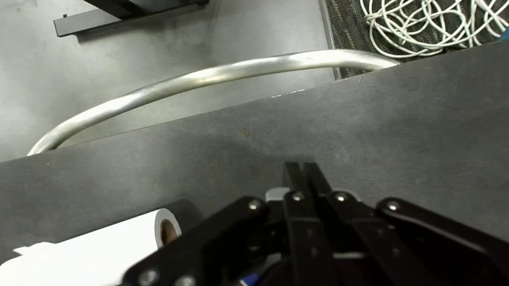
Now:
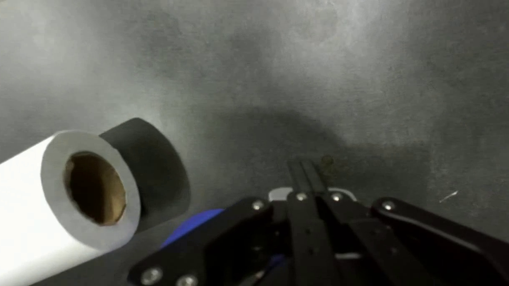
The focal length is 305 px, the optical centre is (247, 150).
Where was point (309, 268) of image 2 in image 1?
on the gripper
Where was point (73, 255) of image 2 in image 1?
hidden
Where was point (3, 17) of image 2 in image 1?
[117, 142]
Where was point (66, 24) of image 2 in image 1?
[152, 150]
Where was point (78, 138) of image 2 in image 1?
[159, 213]
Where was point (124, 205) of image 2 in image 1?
hidden
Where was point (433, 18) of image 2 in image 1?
[326, 173]
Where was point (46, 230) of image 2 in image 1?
hidden
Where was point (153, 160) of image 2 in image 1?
[190, 220]
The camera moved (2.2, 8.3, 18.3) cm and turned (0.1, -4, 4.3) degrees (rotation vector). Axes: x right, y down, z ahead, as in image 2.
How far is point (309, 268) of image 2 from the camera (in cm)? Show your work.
In image 1: it moves with the camera, so can't triangulate
Depth ≈ 7.9 cm
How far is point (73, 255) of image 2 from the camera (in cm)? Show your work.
In image 1: hidden, so can't triangulate
Depth ≈ 14.4 cm
